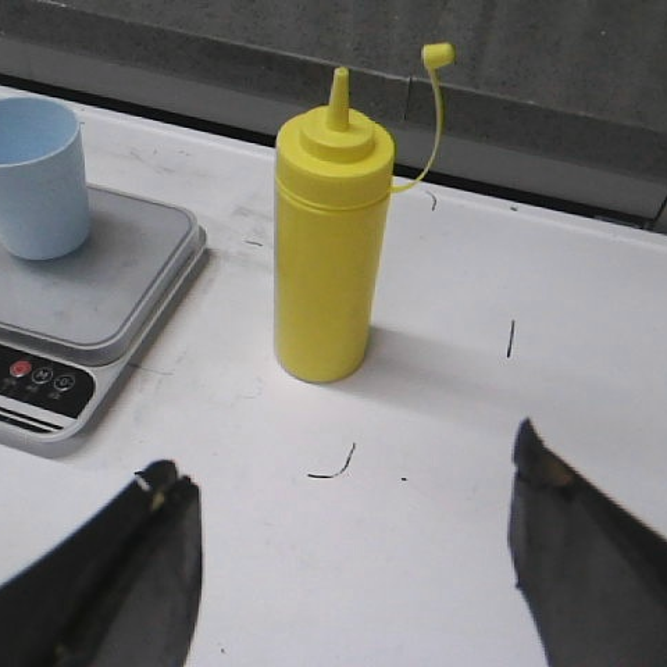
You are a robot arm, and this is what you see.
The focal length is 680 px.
Using the camera's axis convention (x right, y down, z forward), give the vector in m that goes from the gripper's fingertips to the cup. Answer: [-0.210, -0.142, 0.327]
Relative to the point where the closed fingertips meet, find the position of the bottle along the camera axes x right, y down, z forward. Give the answer in m. Answer: [-0.005, -0.095, 0.218]
